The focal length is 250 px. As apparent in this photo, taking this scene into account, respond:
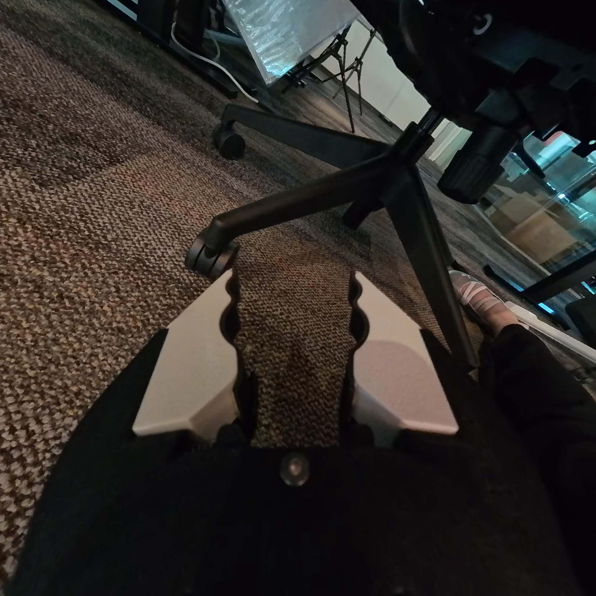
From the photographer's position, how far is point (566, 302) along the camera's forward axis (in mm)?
2039

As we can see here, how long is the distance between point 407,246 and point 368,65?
5.363m

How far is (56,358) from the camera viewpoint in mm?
205

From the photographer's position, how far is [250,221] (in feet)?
0.923

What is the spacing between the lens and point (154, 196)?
37.6 cm

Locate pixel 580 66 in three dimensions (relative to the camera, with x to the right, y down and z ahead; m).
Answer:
(0.243, -0.199, 0.216)

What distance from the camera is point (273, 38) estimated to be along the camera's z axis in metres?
0.871

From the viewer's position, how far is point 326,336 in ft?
1.250

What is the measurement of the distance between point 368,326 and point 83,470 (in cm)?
8.7

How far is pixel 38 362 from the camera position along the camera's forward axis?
19.8cm

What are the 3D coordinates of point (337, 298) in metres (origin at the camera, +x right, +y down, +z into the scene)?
(0.072, 0.000, 0.456)

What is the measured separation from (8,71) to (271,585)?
67.2cm

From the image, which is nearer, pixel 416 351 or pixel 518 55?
pixel 416 351

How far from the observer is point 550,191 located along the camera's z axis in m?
3.075

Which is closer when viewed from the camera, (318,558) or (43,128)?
(318,558)

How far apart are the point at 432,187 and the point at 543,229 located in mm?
1363

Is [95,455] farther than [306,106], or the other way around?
[306,106]

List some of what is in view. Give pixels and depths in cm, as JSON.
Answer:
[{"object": "brown carpet", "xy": [97, 258], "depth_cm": 27.3}]
